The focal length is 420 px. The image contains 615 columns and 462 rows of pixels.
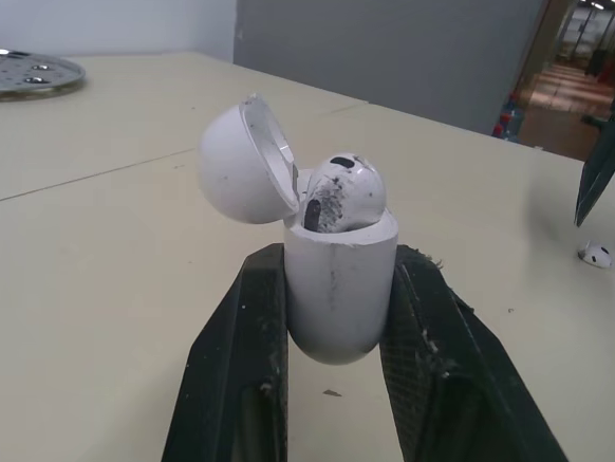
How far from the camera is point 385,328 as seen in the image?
0.080m

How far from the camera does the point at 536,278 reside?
28.1 centimetres

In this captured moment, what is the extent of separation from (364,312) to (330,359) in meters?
0.013

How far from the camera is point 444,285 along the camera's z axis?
0.241 feet

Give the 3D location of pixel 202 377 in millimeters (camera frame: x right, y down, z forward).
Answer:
(-16, 22, 62)

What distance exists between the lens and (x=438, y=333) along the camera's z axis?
2.54 inches

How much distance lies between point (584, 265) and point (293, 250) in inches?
12.36

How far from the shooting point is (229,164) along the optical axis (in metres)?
0.067

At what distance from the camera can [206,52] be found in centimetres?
86.0

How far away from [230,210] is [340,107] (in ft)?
1.977

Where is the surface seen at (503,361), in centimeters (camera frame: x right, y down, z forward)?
(3.0, 2.0, 6.4)

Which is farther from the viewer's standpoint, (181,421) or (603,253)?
(603,253)

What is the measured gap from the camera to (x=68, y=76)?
0.480 m

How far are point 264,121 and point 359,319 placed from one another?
3.9cm

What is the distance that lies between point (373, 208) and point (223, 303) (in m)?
0.030

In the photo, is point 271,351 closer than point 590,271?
Yes

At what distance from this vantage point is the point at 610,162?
0.267 m

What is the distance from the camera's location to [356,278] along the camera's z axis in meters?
0.071

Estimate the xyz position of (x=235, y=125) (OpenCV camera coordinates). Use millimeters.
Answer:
(-12, -18, 68)
